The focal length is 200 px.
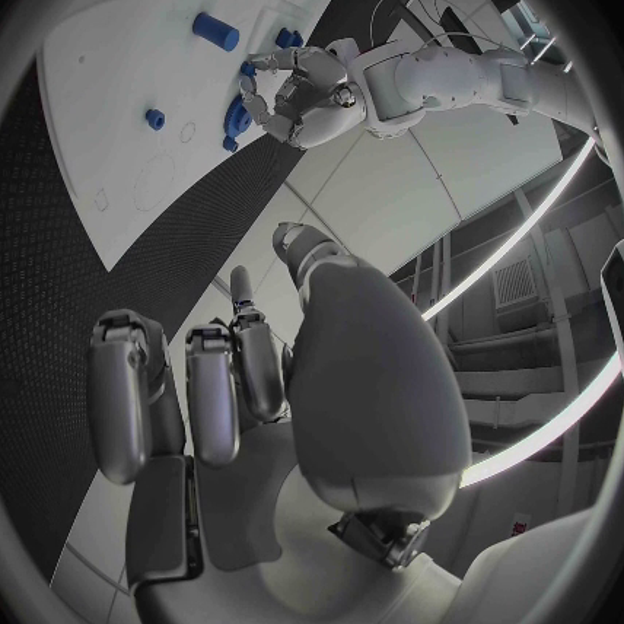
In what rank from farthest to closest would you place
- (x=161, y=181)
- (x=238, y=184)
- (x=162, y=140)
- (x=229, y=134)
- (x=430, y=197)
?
(x=430, y=197)
(x=238, y=184)
(x=229, y=134)
(x=161, y=181)
(x=162, y=140)

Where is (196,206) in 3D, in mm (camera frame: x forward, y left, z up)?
(314, 221, 164)

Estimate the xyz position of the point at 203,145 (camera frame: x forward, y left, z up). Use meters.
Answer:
(0.211, 0.151, 0.191)

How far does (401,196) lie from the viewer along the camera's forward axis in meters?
1.204

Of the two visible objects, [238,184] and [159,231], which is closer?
[159,231]

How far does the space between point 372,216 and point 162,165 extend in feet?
4.303

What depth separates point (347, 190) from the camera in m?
1.183

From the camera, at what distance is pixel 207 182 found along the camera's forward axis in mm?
301

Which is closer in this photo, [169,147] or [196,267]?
[169,147]

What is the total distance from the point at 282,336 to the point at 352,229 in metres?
0.787

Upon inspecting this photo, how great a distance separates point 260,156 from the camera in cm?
47.0

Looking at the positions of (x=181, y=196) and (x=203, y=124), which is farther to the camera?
(x=181, y=196)

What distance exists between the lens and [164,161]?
15.9 cm

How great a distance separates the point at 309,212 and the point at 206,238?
86.9cm

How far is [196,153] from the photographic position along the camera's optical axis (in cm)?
20.9

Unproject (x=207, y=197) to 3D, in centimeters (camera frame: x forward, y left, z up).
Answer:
(33.9, 21.1, 18.9)

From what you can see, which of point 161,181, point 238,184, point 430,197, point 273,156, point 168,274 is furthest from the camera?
point 430,197

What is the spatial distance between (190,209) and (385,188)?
4.118ft

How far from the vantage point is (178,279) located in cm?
43.1

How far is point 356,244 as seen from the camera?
133.8 centimetres

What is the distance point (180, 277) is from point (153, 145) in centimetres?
36.2

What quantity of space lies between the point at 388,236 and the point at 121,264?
1.461 metres

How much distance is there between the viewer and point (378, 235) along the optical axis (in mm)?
1323
